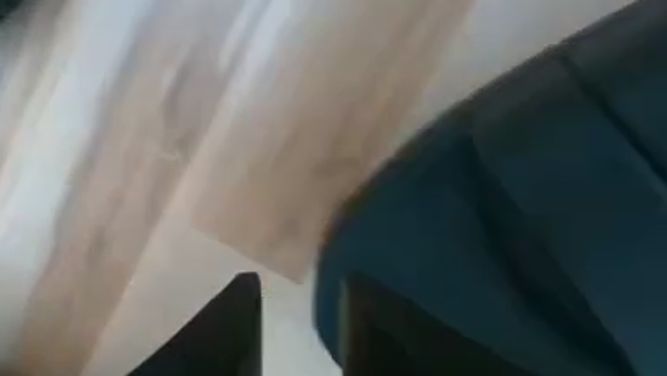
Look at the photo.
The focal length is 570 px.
### At what distance from the camera does point x=258, y=195 appear? In inches, please. Tell me briefly.
It's roughly 6.3in from the lens.

### How far is point x=73, y=210 from where the picture was taken? In inches, please. Tell me briefly.
Its depth is about 6.3in.

### For this image, is point x=9, y=353 less than 4.4in away from the camera?
no

### What is the Euclidean distance between point x=662, y=53 and point x=9, y=353? In inches, please. Tell me briefly.
~7.3in

### So is point x=623, y=52 further from the camera than 10in, would you say?
no

### how far is point x=622, y=99 from point x=258, y=195 in real life
In inches, please. Tell me briefly.
approx 3.6in

### What distance is point x=662, y=53 from the camera at? In inches, please. Tell me briefly.
It's 4.1in away.

